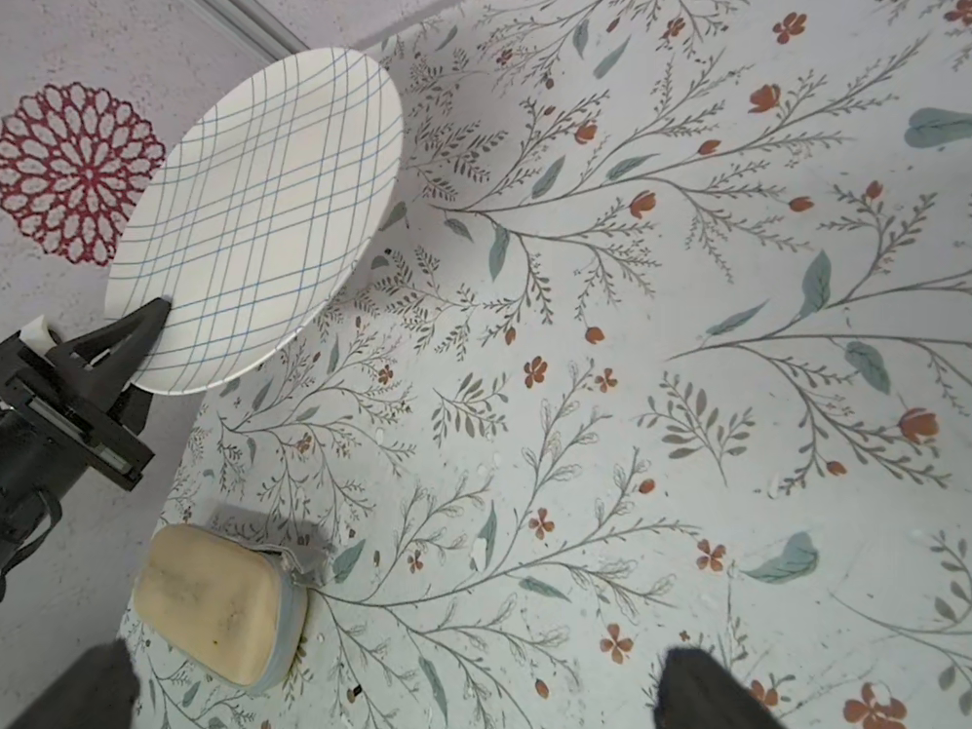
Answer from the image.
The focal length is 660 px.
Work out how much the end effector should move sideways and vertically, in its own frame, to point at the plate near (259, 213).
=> 8.8 centimeters left and 5.2 centimeters down.
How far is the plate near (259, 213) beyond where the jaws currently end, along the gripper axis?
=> About 35.5 centimeters.
